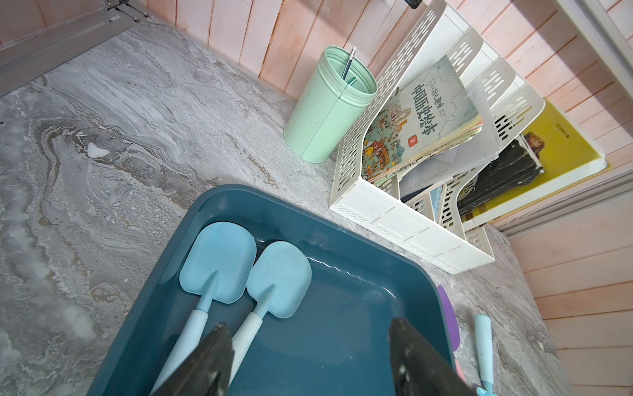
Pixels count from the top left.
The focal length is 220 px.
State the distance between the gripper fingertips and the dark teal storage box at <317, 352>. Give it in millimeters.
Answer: 213
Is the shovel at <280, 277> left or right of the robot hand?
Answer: left
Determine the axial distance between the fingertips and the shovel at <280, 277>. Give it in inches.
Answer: 5.8
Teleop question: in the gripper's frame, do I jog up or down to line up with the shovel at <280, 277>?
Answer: down
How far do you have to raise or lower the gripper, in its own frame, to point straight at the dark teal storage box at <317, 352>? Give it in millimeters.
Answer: down by 187
